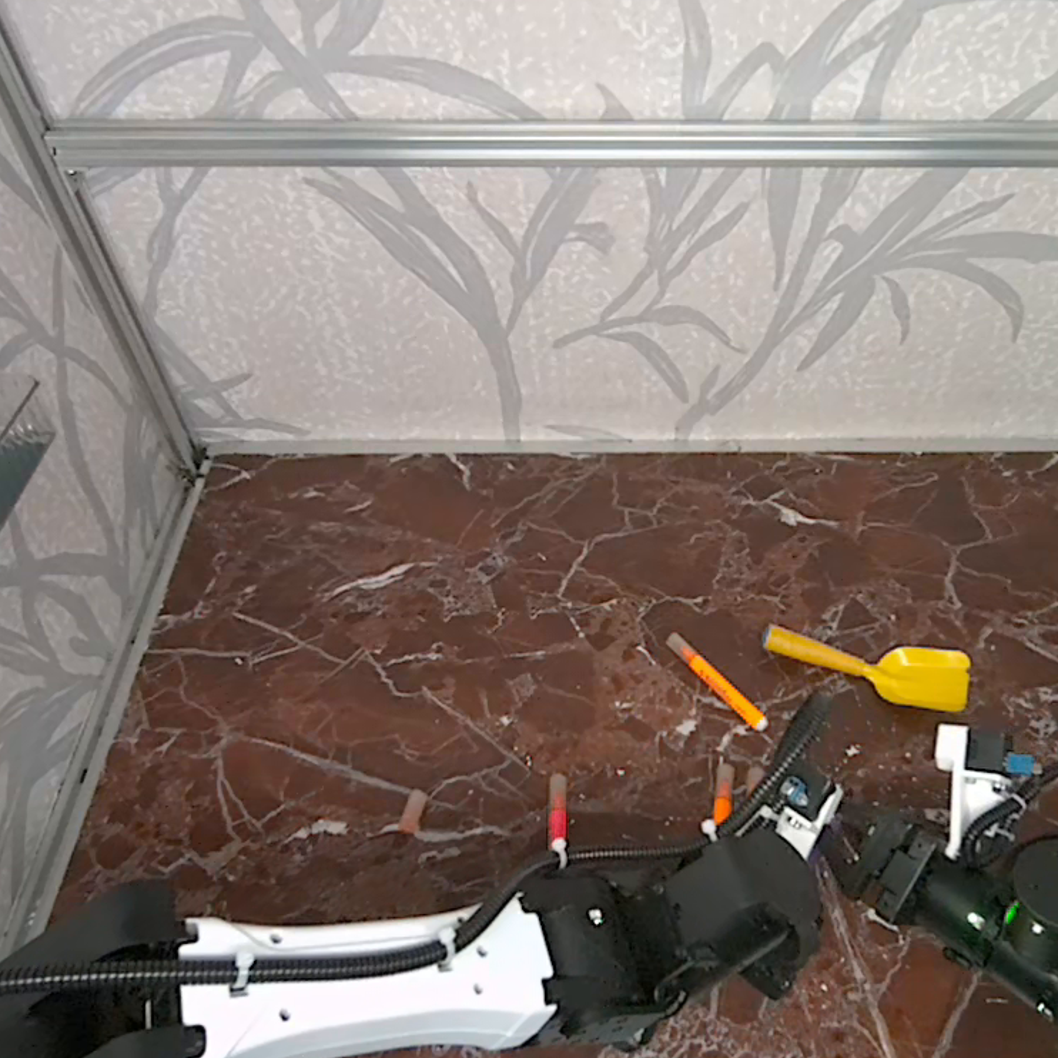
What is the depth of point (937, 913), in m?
0.70
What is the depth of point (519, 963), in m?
0.52
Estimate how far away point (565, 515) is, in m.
1.18
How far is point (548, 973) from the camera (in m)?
0.53
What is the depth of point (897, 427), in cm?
126.9
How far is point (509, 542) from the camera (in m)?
1.15
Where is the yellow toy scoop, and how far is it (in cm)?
(917, 676), 103.5 cm
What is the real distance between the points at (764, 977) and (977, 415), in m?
0.79
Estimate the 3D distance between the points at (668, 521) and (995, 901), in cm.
58.6
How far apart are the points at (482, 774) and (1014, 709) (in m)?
0.52
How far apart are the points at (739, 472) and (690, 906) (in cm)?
71.3
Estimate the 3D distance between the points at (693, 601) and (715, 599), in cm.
2.3
